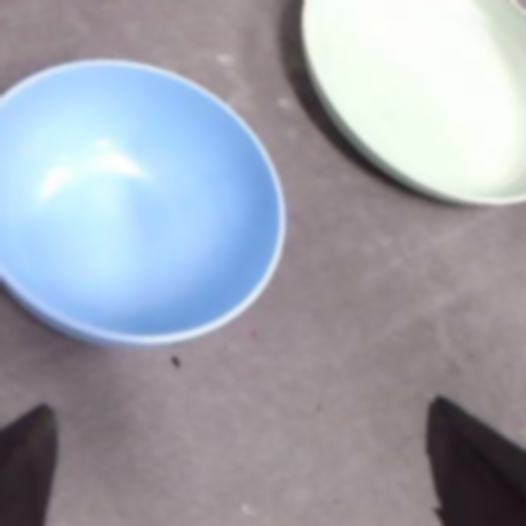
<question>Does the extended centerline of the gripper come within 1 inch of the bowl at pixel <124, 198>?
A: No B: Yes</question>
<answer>A</answer>
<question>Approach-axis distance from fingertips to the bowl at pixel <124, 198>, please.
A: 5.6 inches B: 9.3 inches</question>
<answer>B</answer>
